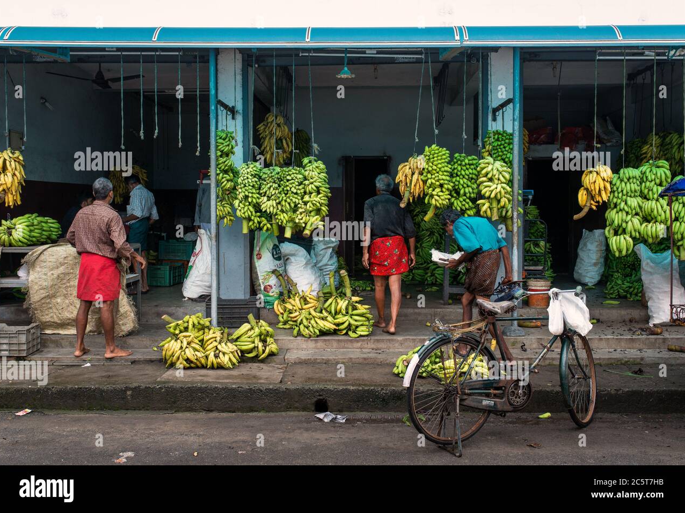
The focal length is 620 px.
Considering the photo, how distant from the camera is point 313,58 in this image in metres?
8.57

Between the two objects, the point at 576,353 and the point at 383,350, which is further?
the point at 383,350

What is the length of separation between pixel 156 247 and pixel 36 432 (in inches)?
304

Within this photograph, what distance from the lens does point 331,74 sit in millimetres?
10593

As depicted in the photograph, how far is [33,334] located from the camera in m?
6.99

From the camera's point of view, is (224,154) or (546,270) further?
(546,270)

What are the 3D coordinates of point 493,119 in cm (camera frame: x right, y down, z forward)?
(193, -175, 785)

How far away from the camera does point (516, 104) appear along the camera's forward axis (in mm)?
7019

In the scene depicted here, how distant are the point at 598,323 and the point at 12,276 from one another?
7586mm

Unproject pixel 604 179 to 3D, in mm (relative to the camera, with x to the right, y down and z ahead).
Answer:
(3023, -893, 7111)

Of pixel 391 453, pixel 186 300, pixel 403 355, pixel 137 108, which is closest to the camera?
pixel 391 453

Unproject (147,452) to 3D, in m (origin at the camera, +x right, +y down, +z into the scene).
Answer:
(-1.46, 1.47, 4.61)

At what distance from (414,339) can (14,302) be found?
5470 millimetres

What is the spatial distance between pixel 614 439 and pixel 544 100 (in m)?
8.57

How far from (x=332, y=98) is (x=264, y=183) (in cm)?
490

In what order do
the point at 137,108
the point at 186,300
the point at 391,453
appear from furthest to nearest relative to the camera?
the point at 137,108
the point at 186,300
the point at 391,453

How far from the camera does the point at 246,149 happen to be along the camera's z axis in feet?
26.3

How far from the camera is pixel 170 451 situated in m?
4.65

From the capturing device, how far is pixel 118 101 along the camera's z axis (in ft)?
40.0

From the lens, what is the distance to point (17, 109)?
8.87 metres

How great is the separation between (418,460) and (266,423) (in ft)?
5.08

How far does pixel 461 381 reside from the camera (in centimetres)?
457
